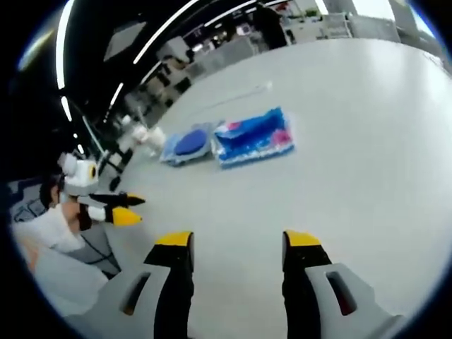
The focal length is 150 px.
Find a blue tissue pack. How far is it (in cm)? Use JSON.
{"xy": [259, 138], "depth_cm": 23.8}
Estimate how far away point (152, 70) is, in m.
3.126
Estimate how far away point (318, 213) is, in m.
0.136
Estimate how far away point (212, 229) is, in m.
0.190
